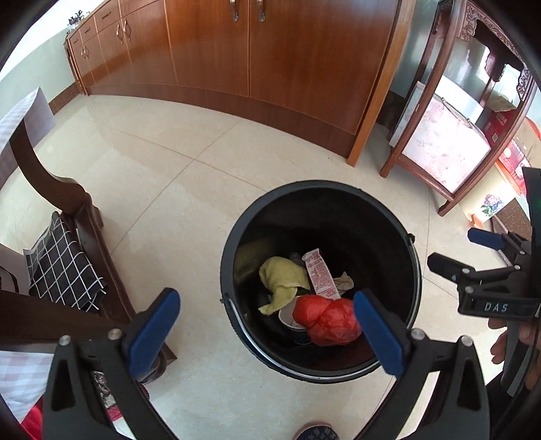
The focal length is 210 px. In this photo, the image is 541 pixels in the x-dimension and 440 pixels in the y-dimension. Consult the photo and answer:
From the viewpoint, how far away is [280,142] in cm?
65.9

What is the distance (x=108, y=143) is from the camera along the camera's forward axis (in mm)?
678

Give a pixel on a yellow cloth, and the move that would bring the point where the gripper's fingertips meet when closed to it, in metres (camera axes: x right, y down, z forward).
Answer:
[284, 277], offset (0.034, 0.045, 0.220)

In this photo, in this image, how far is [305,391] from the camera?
1.093 feet

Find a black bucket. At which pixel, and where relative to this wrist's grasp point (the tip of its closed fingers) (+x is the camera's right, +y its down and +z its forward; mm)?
(233,237), offset (-33, -28, 92)

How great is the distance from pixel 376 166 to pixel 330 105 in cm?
28.3

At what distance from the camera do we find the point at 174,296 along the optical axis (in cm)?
9.8

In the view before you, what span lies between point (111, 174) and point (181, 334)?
1.992ft

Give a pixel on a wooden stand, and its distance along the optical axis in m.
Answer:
(425,174), 0.510 m

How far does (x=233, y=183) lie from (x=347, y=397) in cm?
62.1

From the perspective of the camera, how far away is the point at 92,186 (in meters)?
0.561

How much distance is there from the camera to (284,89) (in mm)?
530

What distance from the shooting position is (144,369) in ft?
0.196

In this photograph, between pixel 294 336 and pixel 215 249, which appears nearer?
pixel 294 336

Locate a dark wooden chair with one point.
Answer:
(78, 216)

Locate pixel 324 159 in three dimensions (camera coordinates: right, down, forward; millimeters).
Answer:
(197, -235, 631)

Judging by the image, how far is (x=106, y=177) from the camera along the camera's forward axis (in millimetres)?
580

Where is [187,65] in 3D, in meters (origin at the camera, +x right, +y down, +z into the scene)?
(-0.304, -0.653, 0.579)

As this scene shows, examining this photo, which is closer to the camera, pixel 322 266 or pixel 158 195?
pixel 322 266

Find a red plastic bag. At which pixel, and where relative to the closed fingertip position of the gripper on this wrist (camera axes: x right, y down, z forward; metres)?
[326, 320], offset (0.087, 0.091, 0.132)

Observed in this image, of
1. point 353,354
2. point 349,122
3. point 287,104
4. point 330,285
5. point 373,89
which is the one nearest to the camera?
point 353,354

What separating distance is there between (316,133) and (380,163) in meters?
0.269
